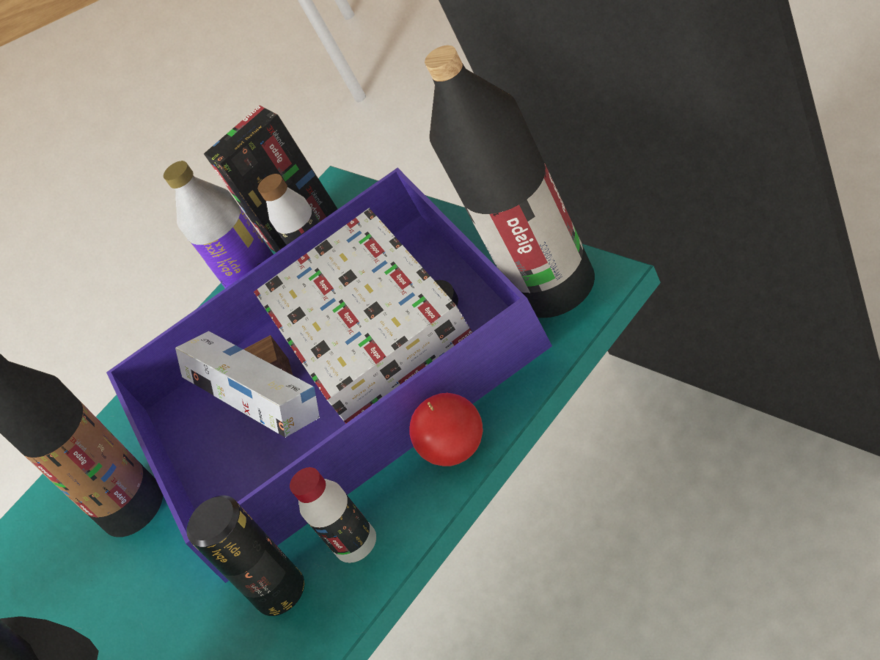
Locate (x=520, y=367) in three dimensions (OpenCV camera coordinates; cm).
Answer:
(8.1, 3.7, 128.8)

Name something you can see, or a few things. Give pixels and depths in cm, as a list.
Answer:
- bottle (333, 515): 116.6 cm

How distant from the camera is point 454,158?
1.17 metres

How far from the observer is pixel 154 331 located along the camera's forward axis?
2797 mm

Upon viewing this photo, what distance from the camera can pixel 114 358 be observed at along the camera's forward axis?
109.97 inches

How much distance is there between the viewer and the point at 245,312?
4.816 feet

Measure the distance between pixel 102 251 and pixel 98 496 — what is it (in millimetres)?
1868

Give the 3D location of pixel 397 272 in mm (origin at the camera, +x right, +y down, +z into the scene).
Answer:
(-44, -59, 1310)

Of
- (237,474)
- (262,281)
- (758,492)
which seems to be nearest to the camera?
(237,474)

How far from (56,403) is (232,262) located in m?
0.29

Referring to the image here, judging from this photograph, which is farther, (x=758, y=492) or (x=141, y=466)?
(x=758, y=492)

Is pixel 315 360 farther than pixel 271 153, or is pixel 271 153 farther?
pixel 271 153

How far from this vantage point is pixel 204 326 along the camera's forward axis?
4.766ft

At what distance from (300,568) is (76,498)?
0.26m

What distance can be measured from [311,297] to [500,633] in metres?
0.82

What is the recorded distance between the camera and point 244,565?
3.763ft

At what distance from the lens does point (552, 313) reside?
131.6cm

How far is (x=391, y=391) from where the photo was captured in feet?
4.05
